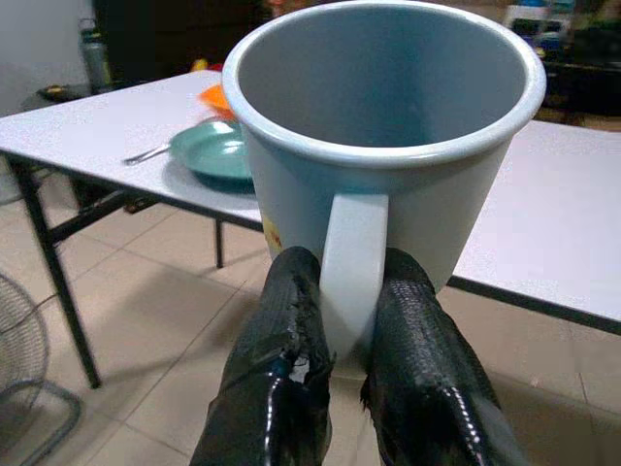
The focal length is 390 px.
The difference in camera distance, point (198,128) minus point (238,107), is 45.9 cm.
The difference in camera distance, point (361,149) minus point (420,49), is -4.9 cm.
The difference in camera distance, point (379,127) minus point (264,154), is 6.2 cm.
